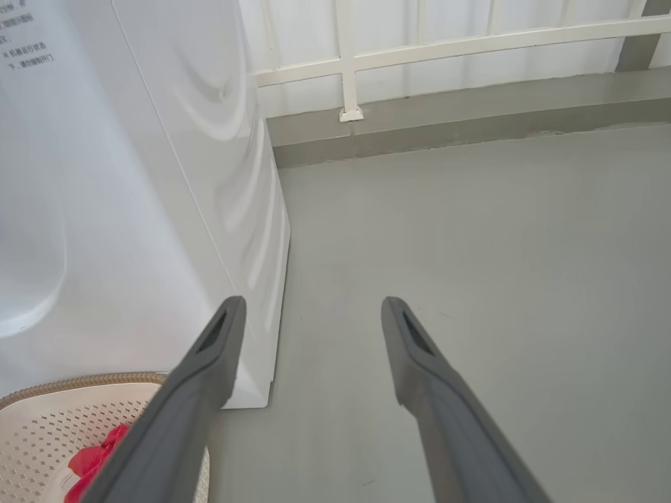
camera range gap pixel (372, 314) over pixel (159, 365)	22.8 cm
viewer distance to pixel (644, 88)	104.5 cm
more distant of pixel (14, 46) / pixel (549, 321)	pixel (549, 321)
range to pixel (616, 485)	37.4 cm
